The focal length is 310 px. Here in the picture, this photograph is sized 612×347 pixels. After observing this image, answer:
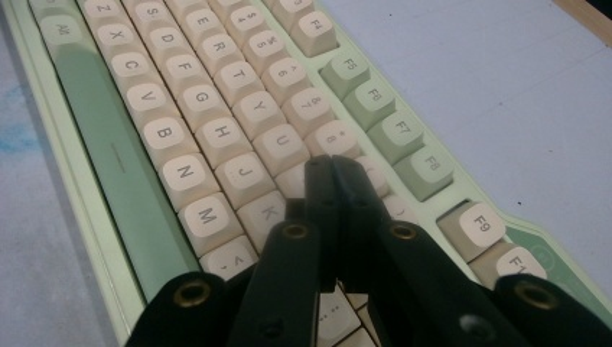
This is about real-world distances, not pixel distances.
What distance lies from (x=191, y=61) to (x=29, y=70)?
2.68 inches

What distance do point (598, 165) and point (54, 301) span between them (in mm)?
290

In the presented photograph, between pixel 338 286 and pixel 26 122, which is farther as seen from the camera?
pixel 26 122

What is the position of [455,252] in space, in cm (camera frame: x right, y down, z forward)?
(5.5, 2.9, 11.5)

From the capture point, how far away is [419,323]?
53 millimetres

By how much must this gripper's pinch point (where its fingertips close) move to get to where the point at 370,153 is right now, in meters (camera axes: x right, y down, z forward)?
(0.018, -0.014, 0.017)

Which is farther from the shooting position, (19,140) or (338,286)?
(19,140)

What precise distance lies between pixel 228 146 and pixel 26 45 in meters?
0.105

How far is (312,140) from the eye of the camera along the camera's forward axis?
0.125m

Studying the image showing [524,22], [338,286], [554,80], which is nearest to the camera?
[338,286]

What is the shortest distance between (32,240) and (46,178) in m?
0.027

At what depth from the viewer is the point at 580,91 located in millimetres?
227

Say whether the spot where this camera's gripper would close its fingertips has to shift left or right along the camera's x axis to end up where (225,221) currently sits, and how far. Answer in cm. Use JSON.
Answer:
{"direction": "left", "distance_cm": 3.6}

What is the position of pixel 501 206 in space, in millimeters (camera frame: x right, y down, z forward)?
(105, 18, 167)

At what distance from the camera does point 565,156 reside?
19.3 cm

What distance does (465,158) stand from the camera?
0.585ft

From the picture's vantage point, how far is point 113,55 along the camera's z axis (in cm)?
13.2

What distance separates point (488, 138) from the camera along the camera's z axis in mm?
189

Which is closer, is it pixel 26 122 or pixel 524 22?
pixel 26 122

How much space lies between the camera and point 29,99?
14.8 centimetres

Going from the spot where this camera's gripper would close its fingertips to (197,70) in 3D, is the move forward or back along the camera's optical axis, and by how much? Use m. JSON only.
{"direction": "forward", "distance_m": 0.022}

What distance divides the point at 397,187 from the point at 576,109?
185 mm

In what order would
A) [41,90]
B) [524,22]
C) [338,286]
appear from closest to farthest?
[338,286] → [41,90] → [524,22]

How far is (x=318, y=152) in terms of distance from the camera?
0.124 m

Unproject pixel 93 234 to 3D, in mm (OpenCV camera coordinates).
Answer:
(-73, 21, 107)

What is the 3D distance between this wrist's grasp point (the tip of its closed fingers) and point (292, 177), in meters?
0.016

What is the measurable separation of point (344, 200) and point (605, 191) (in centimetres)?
19.9
